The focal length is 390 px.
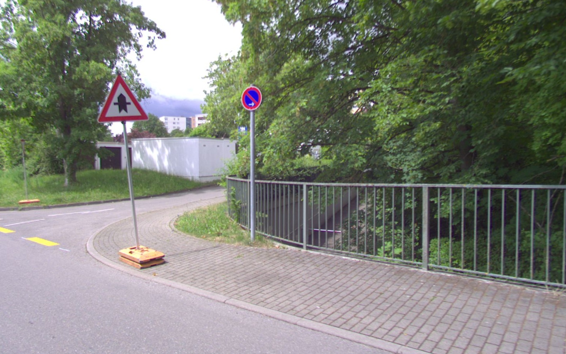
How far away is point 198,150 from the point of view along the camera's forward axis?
2483 centimetres

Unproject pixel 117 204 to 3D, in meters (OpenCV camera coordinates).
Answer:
(-7.35, 1.18, 16.73)

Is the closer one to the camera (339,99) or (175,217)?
(339,99)

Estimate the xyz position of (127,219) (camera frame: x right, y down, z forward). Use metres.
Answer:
(-4.62, 1.22, 11.21)

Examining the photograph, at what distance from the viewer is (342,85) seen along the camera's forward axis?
9051 millimetres

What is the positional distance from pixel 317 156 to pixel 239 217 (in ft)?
8.84

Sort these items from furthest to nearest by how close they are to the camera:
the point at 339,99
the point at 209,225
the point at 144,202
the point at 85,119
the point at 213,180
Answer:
the point at 213,180 > the point at 85,119 > the point at 144,202 > the point at 339,99 > the point at 209,225

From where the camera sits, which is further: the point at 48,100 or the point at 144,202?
the point at 48,100

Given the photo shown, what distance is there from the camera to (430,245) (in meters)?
9.25

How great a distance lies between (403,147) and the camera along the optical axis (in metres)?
11.1

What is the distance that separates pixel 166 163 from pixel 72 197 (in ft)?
27.0

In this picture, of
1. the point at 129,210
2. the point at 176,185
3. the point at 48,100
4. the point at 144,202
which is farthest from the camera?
the point at 176,185

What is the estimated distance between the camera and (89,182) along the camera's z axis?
2146 centimetres

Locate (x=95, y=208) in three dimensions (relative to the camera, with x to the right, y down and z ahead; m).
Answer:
(-7.51, 1.24, 15.02)

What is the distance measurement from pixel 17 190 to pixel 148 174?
733cm

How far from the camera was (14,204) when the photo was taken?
16897 mm

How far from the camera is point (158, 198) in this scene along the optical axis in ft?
62.1

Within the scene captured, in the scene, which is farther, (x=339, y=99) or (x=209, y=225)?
(x=339, y=99)

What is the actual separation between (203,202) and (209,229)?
7069mm

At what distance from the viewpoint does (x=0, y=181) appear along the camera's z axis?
21885 millimetres

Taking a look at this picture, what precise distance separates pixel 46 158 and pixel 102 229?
18.9 meters

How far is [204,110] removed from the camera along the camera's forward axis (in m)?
38.6

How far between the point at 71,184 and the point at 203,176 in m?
7.96
